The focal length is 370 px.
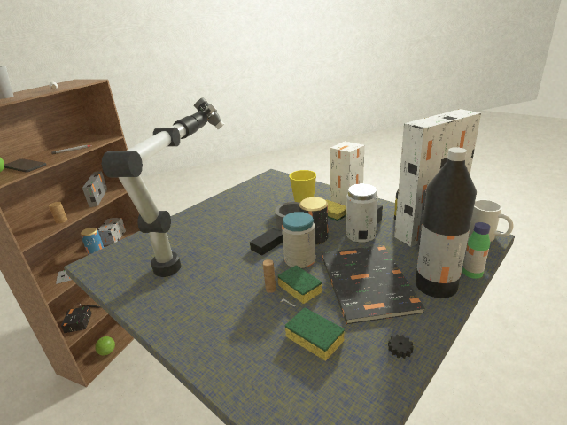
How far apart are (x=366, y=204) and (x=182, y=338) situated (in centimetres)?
52.4

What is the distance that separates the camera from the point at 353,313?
2.450ft

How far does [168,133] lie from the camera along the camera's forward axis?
3.306 ft

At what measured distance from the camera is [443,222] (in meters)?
0.706

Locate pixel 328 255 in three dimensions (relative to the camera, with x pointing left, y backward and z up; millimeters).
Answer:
(-111, -928, -107)

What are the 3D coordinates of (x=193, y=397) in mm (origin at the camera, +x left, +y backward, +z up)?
(353, -1464, -729)

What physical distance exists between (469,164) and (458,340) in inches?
39.52

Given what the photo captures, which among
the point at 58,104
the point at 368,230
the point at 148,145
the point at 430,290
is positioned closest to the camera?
the point at 430,290

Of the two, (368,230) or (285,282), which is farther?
(368,230)

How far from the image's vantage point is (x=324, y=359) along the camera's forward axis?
0.664m

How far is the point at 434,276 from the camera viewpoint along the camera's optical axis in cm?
76.7

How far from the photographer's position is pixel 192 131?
1.115 meters

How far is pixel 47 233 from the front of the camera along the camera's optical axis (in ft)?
4.330

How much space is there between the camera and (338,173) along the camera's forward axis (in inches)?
44.72

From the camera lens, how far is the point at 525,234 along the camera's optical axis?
7.516 ft

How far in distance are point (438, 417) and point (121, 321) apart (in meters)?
1.155

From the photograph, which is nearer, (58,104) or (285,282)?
(285,282)

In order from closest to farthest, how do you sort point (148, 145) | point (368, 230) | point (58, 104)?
point (148, 145), point (368, 230), point (58, 104)

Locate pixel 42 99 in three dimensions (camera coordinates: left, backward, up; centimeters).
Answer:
(90.5, -140.3, 42.5)

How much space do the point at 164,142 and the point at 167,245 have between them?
0.871 ft

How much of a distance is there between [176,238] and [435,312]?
27.77 inches

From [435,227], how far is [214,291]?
495 mm

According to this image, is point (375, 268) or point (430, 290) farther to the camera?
point (375, 268)
